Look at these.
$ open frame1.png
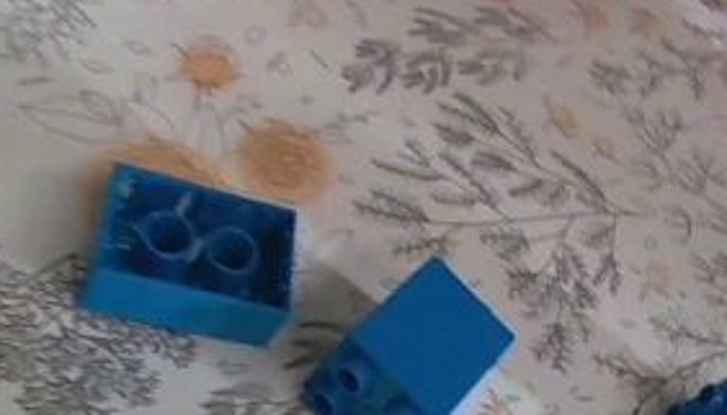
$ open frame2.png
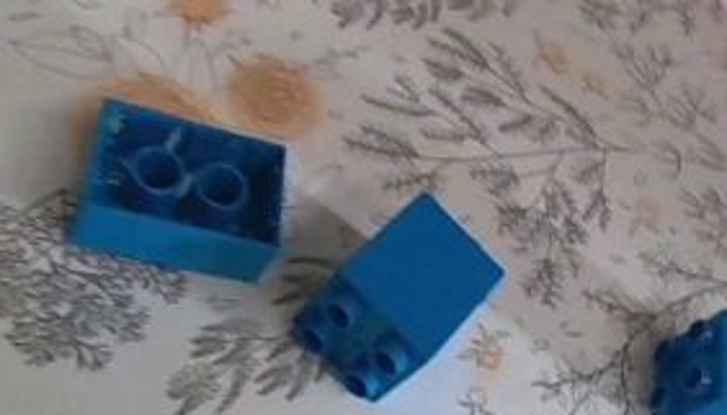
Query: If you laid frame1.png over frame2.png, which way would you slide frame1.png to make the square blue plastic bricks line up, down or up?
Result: up
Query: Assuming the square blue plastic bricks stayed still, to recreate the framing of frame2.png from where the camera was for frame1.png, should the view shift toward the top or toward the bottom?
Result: toward the bottom
